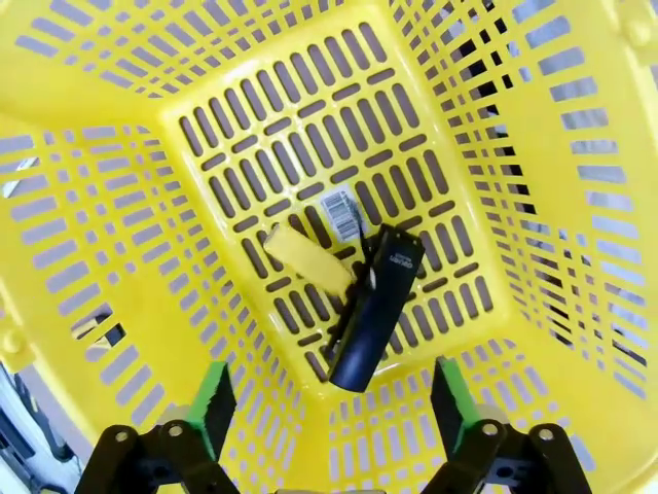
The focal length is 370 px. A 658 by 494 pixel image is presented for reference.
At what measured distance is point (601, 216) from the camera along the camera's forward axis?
130mm

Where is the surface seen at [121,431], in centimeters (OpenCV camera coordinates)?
(-6.3, 5.3, 9.2)

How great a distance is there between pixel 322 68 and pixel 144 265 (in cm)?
18.0

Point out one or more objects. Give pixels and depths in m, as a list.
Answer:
- black stapler [372, 307]: 0.242 m
- basket [123, 93]: 0.199 m

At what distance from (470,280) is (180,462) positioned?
25.2 centimetres

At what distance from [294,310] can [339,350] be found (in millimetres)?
60

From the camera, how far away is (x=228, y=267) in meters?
0.281

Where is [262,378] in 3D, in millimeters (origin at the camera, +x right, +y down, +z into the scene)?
(-49, 89, 260)

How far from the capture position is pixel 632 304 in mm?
127

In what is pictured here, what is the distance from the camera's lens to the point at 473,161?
233 millimetres

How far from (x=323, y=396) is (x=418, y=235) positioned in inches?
6.31

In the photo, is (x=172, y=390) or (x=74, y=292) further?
(x=172, y=390)

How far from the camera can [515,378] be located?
23.5cm

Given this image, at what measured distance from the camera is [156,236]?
214 millimetres

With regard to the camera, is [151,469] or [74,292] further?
[74,292]

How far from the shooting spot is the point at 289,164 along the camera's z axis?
26.7 cm

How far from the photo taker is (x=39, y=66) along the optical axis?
12.4 centimetres
